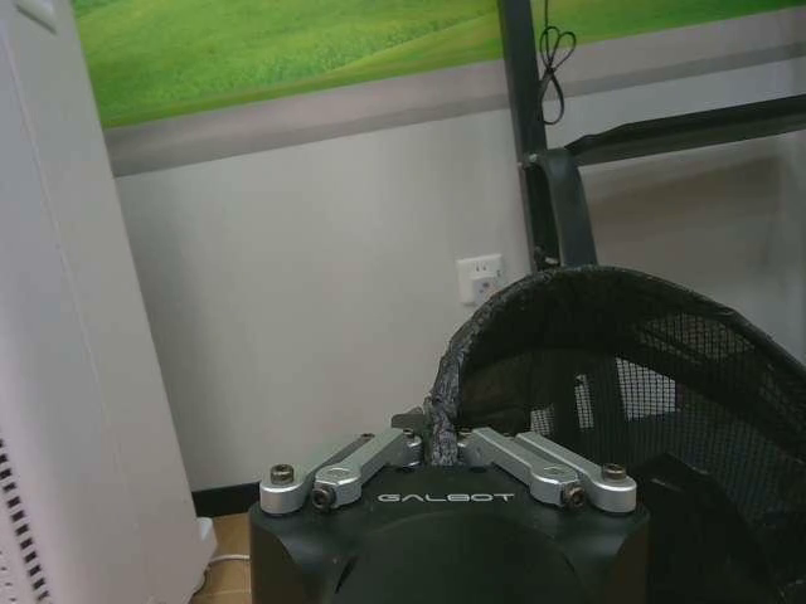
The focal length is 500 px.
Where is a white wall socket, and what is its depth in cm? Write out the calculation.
Pixel: (480, 273)
Endpoints: (458, 282), (502, 278)
Size in pixels = √((502 - 458)² + (282 - 278)²) = 44 px
Real size ≈ 8.0 cm
Distance from the camera = focal length · real size / size in pixels = 500 · 8.0 / 44 = 90.9 cm
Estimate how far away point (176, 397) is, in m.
0.958
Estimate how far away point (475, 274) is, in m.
0.909
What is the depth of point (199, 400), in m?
0.962
